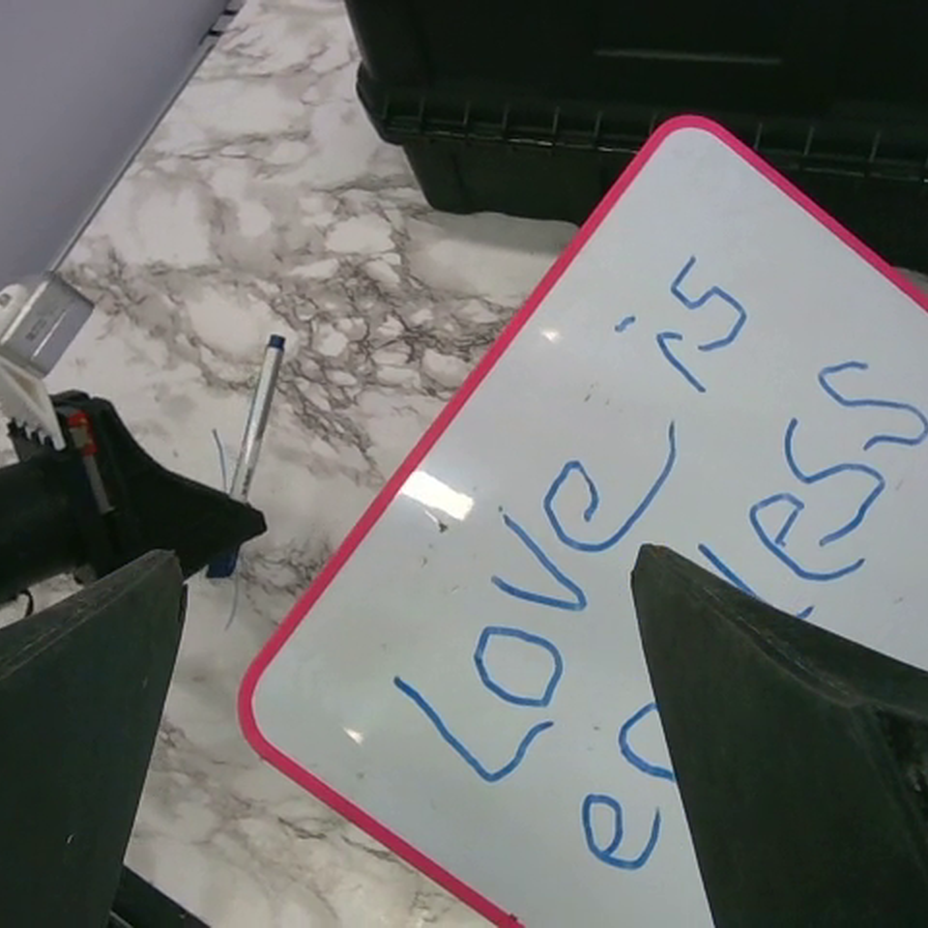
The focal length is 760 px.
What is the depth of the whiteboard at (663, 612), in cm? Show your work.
Actual size ≈ 34.8 cm
Edges: (453, 890), (912, 286)
Size in pixels = √((912 - 453)² + (890 - 286)²) = 759 px
Distance = focal length · actual size / size in pixels = 760 · 34.8 / 759 = 34.8 cm
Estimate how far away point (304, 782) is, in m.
0.291
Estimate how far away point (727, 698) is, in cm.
10.5
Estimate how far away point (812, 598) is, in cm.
33.8
